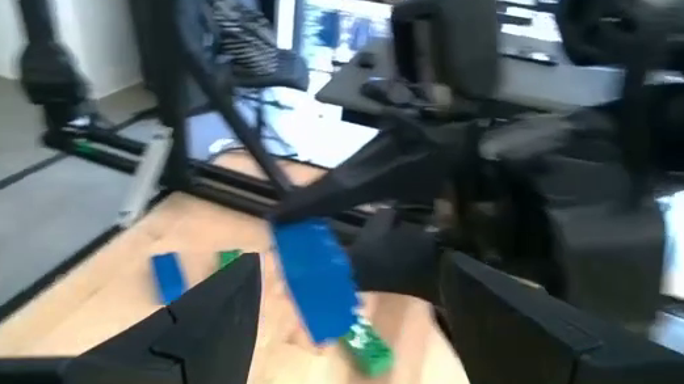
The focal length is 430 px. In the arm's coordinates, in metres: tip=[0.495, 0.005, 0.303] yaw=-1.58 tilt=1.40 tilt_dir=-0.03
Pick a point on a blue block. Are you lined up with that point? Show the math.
Blue block: pixel (317, 271)
Going straight down, the gripper lands: below the picture
Offset right in the picture ≈ -0.006 m
Offset up in the picture ≈ 0.035 m
Picture right, in the arm's axes = (cos(yaw), sin(yaw)) = (cos(-1.58), sin(-1.58)) = (-0.009, -1.000)
Picture up, in the arm's axes = (-sin(yaw), cos(yaw)) = (1.000, -0.009)
Move = offset right × picture right + offset up × picture up = -0.006 × (-0.009, -1.000) + 0.035 × (1.000, -0.009) = (0.035, 0.006) m
Target = tip + move = (0.495, 0.005) + (0.035, 0.006) = (0.530, 0.011) m
Distance to move = √(0.035² + 0.006²) = 0.036 m
Lined up (within 0.02 m)? 0.036 ≥ 0.02, so no
